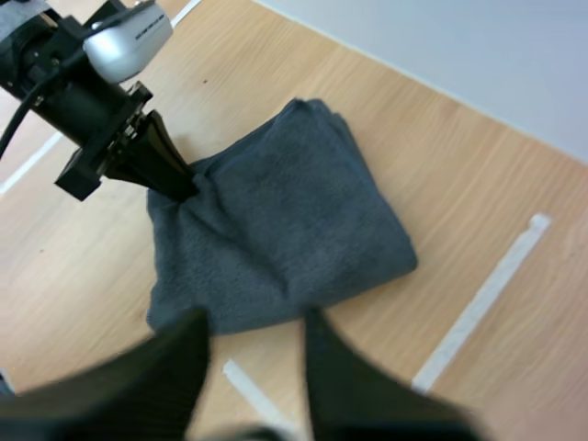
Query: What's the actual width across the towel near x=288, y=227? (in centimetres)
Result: About 21 cm
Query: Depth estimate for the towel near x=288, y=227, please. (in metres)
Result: About 0.29 m
